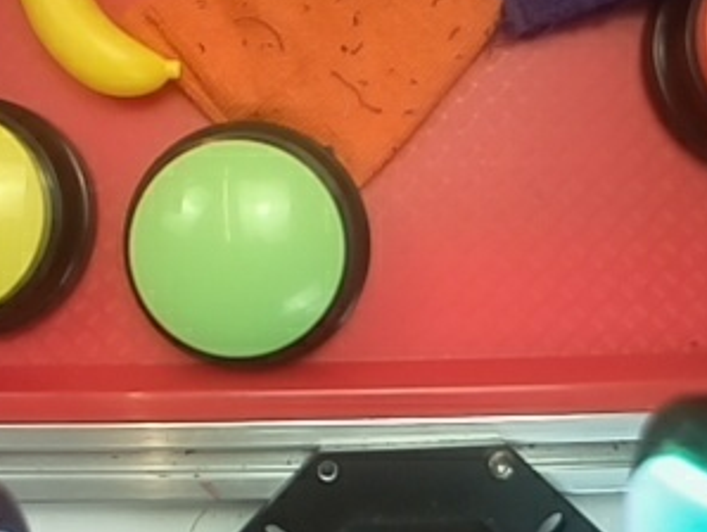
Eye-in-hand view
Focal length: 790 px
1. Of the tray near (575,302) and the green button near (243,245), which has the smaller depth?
the green button
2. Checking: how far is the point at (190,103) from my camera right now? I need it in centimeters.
28.6 centimeters
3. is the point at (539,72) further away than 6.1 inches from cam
yes
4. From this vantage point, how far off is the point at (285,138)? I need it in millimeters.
263 millimeters
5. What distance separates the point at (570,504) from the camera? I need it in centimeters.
26.9 centimeters
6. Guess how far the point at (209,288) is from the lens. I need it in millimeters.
251 millimeters
